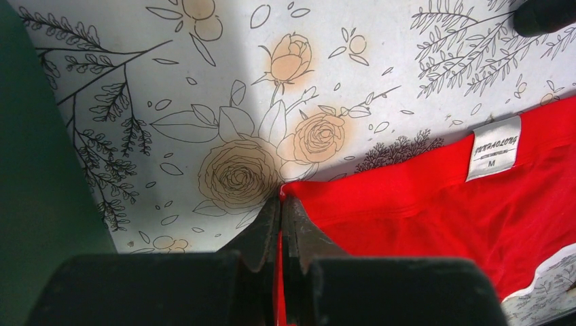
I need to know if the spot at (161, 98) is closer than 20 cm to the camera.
Yep
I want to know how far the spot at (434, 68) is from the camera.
13.8 cm
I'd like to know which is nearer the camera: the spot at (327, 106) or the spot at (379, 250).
The spot at (327, 106)
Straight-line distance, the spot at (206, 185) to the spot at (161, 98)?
4.3 cm
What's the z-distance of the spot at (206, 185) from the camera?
13.4 cm
